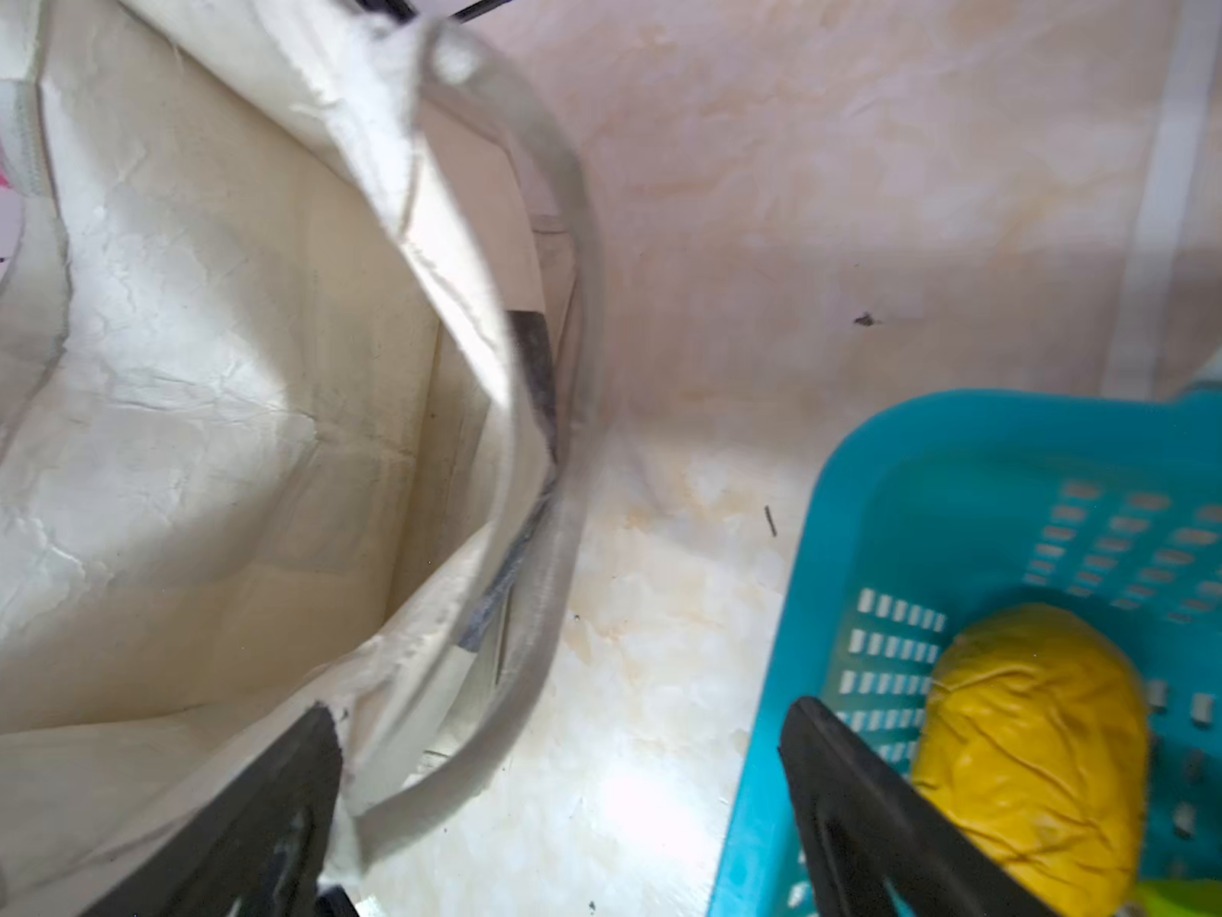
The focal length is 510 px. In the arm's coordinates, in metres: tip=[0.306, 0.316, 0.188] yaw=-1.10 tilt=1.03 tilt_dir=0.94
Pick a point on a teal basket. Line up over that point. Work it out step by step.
Teal basket: at (1118, 510)
Going straight down, the gripper lands at: (796, 693)
Error right in the picture: about 0.100 m
Error up in the picture: about 0.041 m
Picture right, in the arm's axes = (cos(yaw), sin(yaw)) = (cos(-1.10), sin(-1.10)) = (0.454, -0.891)
Picture up, in the arm's axes = (-sin(yaw), cos(yaw)) = (0.891, 0.454)
Move = error right * picture right + error up * picture up = 0.100 * (0.454, -0.891) + 0.041 * (0.891, 0.454) = (0.082, -0.070) m
New position = tip + move = (0.306, 0.316) + (0.082, -0.070) = (0.388, 0.246) m
Distance to move = sqrt(0.082^2 + (-0.070)^2) = 0.108 m
Already lined up (within 0.02 m)? 0.108 >= 0.02, so no
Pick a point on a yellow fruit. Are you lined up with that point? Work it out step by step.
Yellow fruit: at (1032, 753)
Going straight down, the gripper lands at: (796, 693)
Error right in the picture: about 0.072 m
Error up in the picture: about -0.010 m
Picture right, in the arm's axes = (cos(yaw), sin(yaw)) = (cos(-1.10), sin(-1.10)) = (0.454, -0.891)
Picture up, in the arm's axes = (-sin(yaw), cos(yaw)) = (0.891, 0.454)
Move = error right * picture right + error up * picture up = 0.072 * (0.454, -0.891) + (-0.010) * (0.891, 0.454) = (0.024, -0.069) m
New position = tip + move = (0.306, 0.316) + (0.024, -0.069) = (0.330, 0.247) m
Distance to move = sqrt(0.024^2 + (-0.069)^2) = 0.073 m
Lined up (within 0.02 m)? 0.073 >= 0.02, so no
